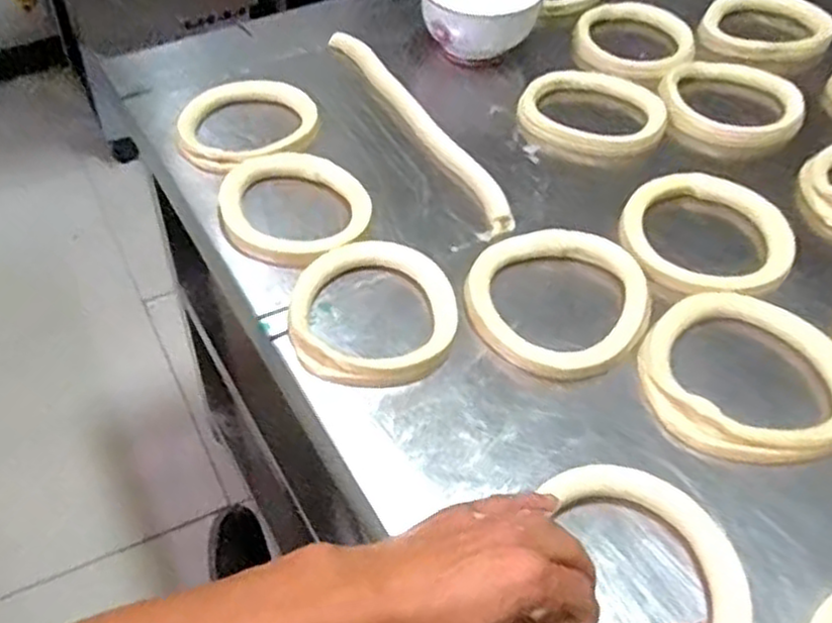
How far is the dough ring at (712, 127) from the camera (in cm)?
80.4
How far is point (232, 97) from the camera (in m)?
0.80
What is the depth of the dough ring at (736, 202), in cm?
66.4
